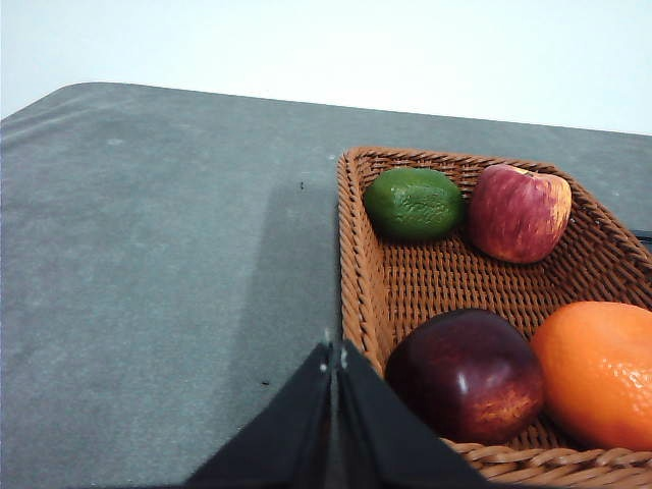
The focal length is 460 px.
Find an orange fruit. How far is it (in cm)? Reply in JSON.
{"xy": [600, 371], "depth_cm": 20.4}
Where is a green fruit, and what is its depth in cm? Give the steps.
Pixel: (413, 203)
Edge pixels: (414, 168), (414, 241)
Span in pixels = 241 − 168 = 73 px
Physical span ≈ 5.7 cm
Distance from the camera = focal length × physical span / span in pixels = 460 × 5.7 / 73 = 35.9 cm
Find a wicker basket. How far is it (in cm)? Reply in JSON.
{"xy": [359, 269], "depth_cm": 24.5}
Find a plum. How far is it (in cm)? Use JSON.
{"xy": [463, 371], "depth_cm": 19.3}
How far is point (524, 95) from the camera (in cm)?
70.2
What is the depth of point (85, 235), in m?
0.358
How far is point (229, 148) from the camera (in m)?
0.532
